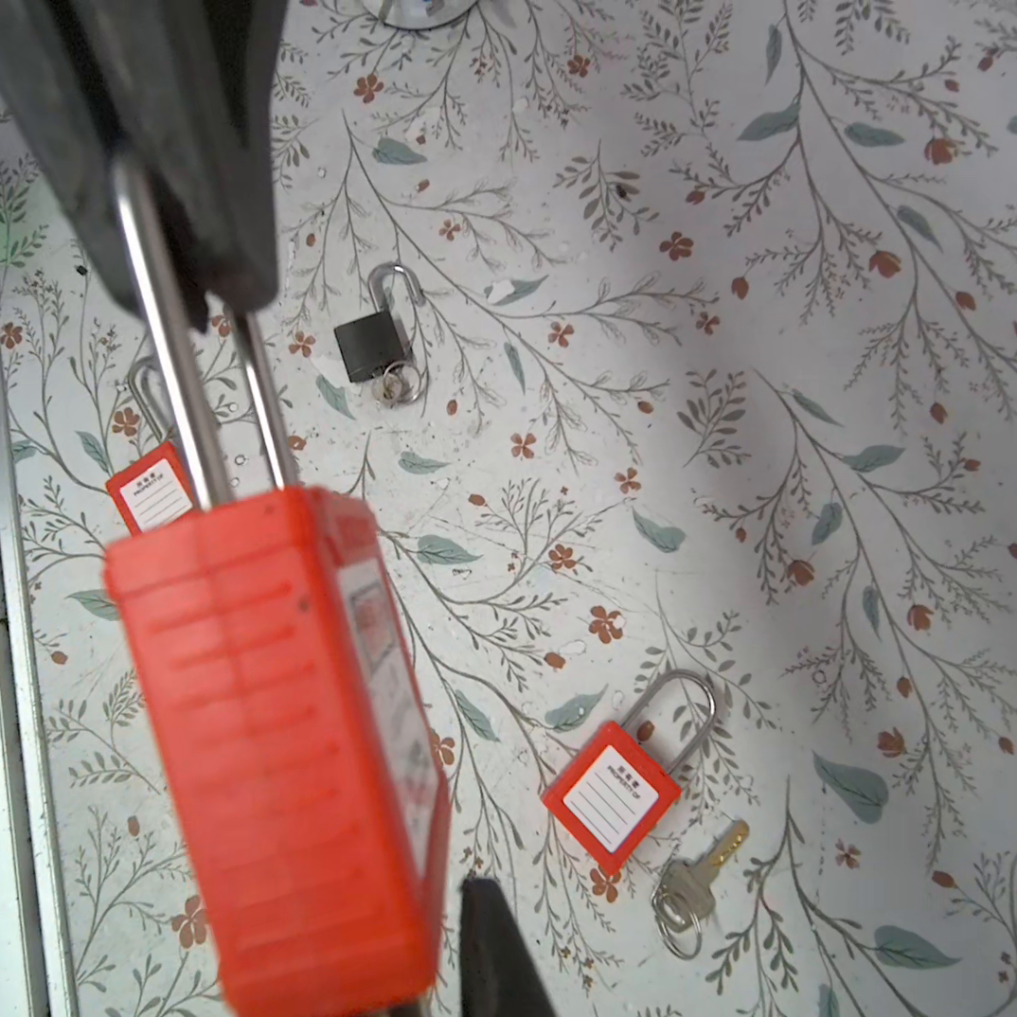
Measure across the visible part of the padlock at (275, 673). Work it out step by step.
Actual span ~ 8.1 cm
Edges: (129, 158), (371, 1011)
Apparent span = sqrt((371 - 129)**2 + (1011 - 158)**2) = 887 px
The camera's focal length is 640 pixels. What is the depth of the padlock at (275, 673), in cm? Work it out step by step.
Depth = focal length * actual span / apparent span = 640 * 8.1 / 887 = 5.8 cm
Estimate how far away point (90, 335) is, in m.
0.364
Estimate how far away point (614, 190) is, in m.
0.356
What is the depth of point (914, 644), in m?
0.288
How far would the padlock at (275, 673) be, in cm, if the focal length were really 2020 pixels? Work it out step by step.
Depth = focal length * actual span / apparent span = 2020 * 8.1 / 887 = 18.4 cm
